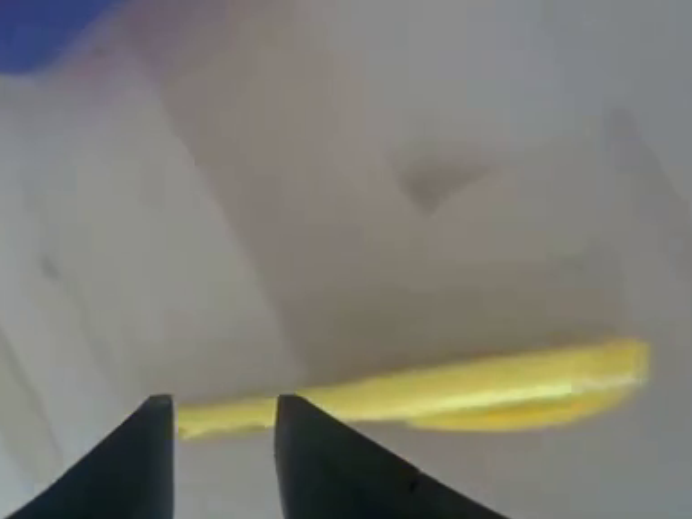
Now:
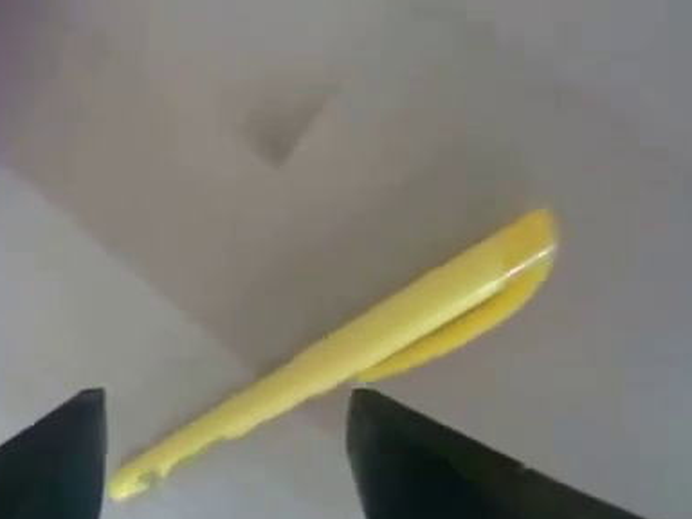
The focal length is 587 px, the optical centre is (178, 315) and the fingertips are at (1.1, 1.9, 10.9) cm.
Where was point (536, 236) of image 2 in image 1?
[626, 365]
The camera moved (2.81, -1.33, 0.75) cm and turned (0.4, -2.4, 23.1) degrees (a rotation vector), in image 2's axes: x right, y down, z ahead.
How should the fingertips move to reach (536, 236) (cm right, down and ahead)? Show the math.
Same point in image 1: (626, 365)
Lens distortion: small
Without the rotation = (626, 365) rotated by (-0.4, 2.4, -23.1) degrees = (649, 180)
Shift in x = 649 − 536 = 113 px
Pixels from centre = 649 − 178 = 471 px
Depth = (focal length × move right − pixels from centre × move ahead) / shift = (587 × 2.81 − 471 × 0.75) / 113 = (1649.47 − 353.25) / 113 = 1296.22 / 113 = 11.5 cm
Right of the camera = (x − centre x) × depth / focal length = (536 − 178) × 11.5 / 587 = 7.0 cm
Down from the camera = (y − centre y) × depth / focal length = (236 − 315) × 11.5 / 587 = -1.5 cm
From the fingertips = (right, down, depth) − fingertips = (7.0, -1.5, 11.5) − (1.1, 1.9, 10.9) = (5.9, -3.4, 0.6) cm
Between the fingers? no
